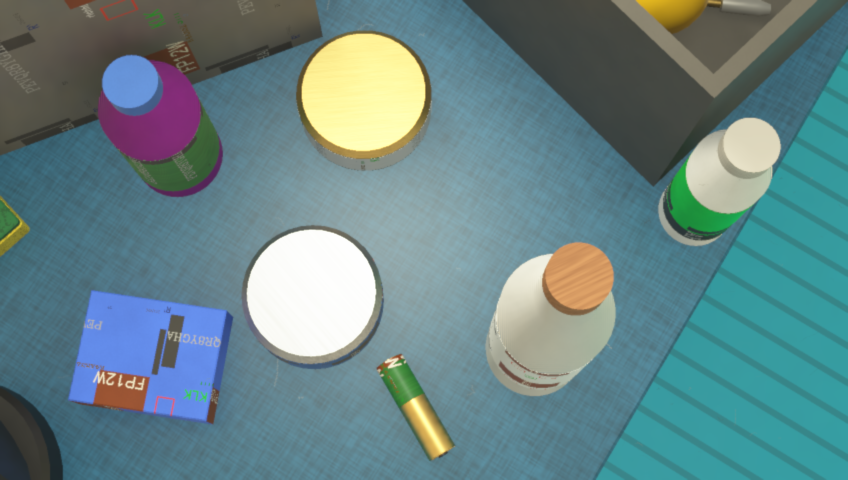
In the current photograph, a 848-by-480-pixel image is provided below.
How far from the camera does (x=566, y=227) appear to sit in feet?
2.569

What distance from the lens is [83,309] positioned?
0.771 meters

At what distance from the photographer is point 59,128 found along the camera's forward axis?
788 millimetres

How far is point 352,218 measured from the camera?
0.784 metres

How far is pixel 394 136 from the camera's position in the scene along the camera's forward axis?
2.493ft

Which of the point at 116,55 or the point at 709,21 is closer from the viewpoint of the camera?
the point at 116,55

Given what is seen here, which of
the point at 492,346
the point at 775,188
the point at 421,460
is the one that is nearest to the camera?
the point at 492,346

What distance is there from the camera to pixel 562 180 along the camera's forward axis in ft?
2.592

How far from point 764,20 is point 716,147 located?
18.4cm

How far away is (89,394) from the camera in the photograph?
732 mm

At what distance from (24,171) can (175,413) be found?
0.193 m

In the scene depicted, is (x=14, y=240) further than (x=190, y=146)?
Yes

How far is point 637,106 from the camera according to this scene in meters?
0.712

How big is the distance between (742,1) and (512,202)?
201 mm

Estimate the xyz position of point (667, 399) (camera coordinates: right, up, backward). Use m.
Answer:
(0.302, -0.198, -1.523)

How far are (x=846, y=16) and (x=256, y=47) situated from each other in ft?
1.276

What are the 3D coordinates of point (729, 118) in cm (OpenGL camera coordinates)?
(19.9, 7.9, -79.9)
